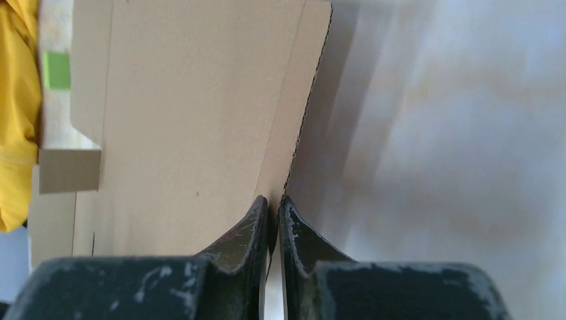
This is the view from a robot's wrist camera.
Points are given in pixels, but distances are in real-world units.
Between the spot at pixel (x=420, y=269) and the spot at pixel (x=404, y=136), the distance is 10.1 cm.
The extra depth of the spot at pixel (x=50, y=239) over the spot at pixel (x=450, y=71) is 30.2 cm.
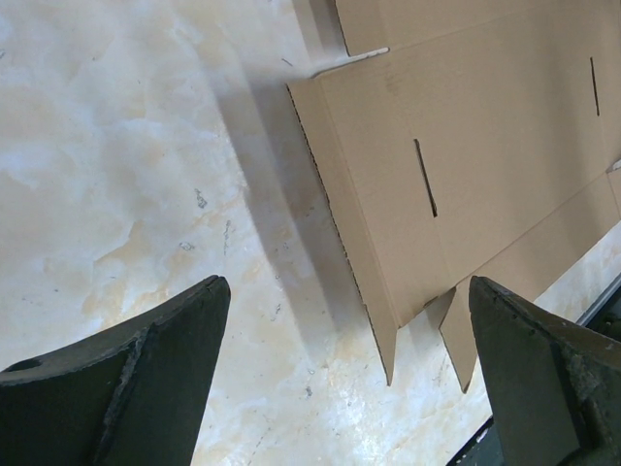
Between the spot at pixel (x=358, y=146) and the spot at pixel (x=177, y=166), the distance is 11.3 cm.
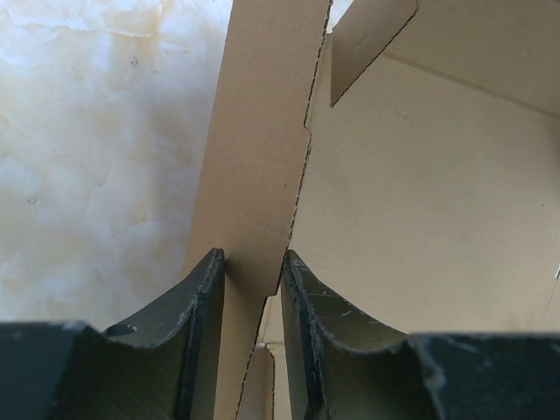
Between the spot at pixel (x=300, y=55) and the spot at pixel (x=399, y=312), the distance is 20.7 cm.
